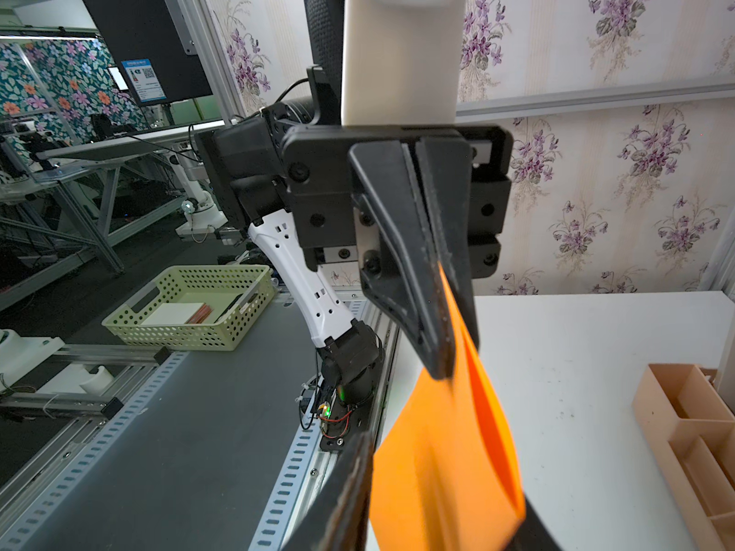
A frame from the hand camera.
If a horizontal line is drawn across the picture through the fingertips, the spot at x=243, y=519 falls below it.
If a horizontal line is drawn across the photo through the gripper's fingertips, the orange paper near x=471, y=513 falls below it.
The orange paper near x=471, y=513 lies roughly 0.031 metres from the fingertips.
